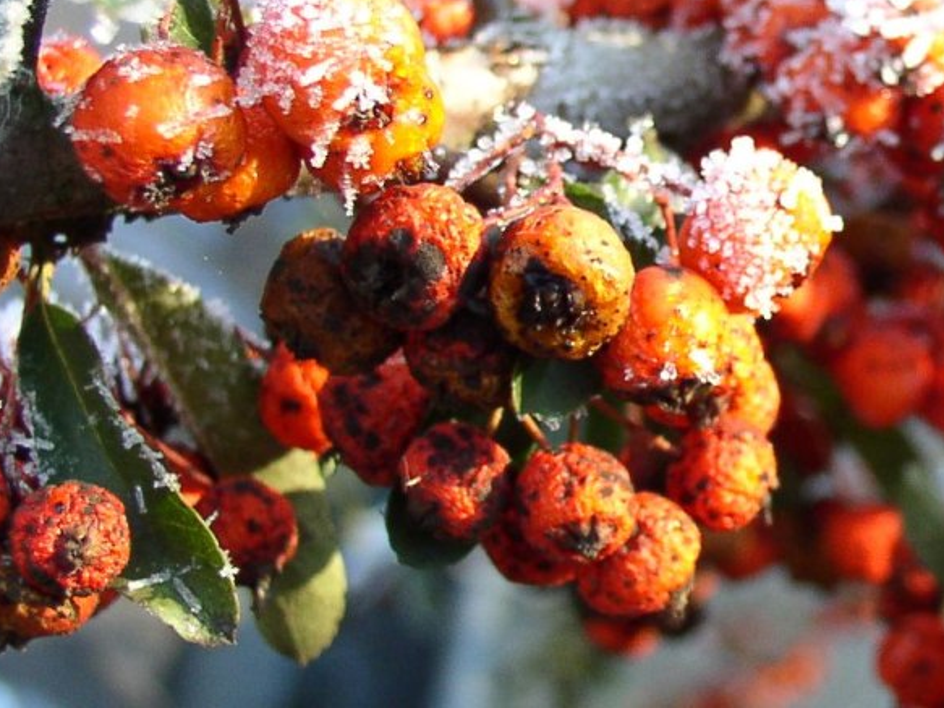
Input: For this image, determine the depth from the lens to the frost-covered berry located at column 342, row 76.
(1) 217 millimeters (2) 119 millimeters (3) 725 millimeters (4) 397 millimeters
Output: (2) 119 millimeters
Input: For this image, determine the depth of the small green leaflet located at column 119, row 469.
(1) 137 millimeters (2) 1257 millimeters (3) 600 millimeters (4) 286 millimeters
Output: (1) 137 millimeters
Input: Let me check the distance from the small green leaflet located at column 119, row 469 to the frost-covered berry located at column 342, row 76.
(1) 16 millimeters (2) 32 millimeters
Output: (2) 32 millimeters
